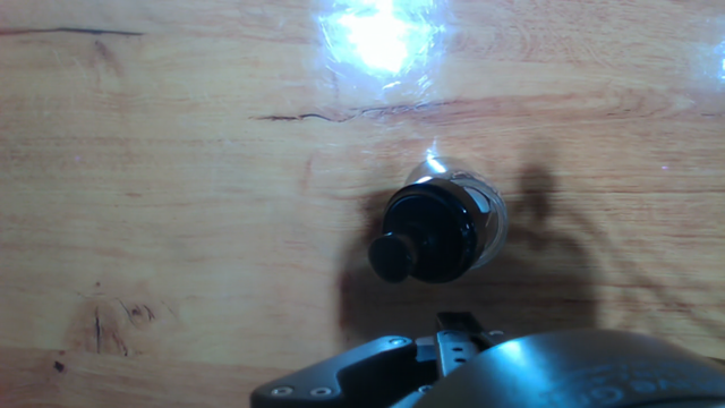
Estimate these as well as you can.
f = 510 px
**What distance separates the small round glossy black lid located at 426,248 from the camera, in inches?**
11.5 in

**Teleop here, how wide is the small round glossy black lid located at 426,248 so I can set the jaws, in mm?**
61 mm

